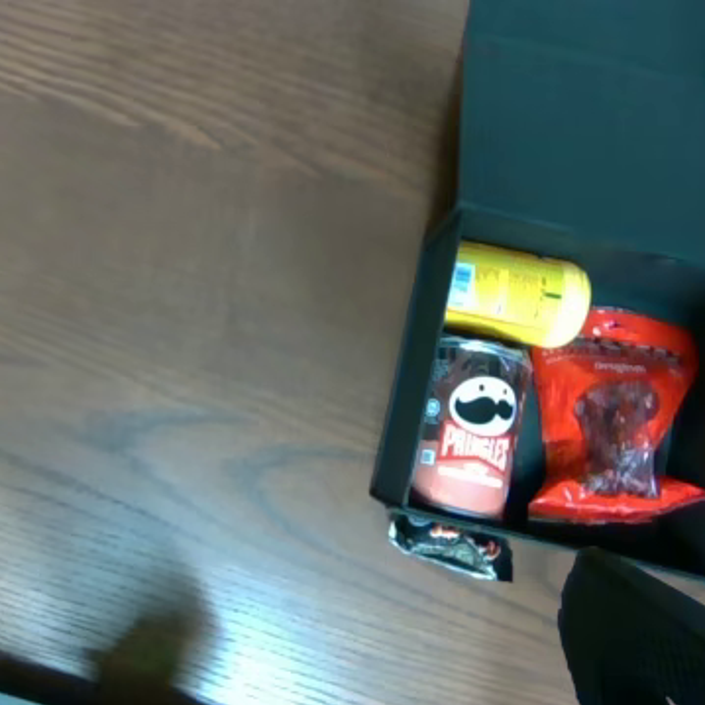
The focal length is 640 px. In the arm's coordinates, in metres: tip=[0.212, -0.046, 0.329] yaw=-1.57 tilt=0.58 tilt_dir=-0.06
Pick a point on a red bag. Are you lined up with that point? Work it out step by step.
Red bag: pixel (615, 379)
Going straight down, the gripper lands at: (242, 462)
Offset right in the picture ≈ 0.236 m
Offset up in the picture ≈ 0.055 m
Picture right, in the arm's axes = (cos(yaw), sin(yaw)) = (cos(-1.57), sin(-1.57)) = (0.001, -1.000)
Picture up, in the arm's axes = (-sin(yaw), cos(yaw)) = (1.000, 0.001)
Move = offset right × picture right + offset up × picture up = 0.236 × (0.001, -1.000) + 0.055 × (1.000, 0.001) = (0.055, -0.236) m
New position = tip + move = (0.212, -0.046) + (0.055, -0.236) = (0.267, -0.282) m
Distance to move = √(0.055² + (-0.236)²) = 0.242 m
Lined up (within 0.02 m)? 0.242 ≥ 0.02, so no
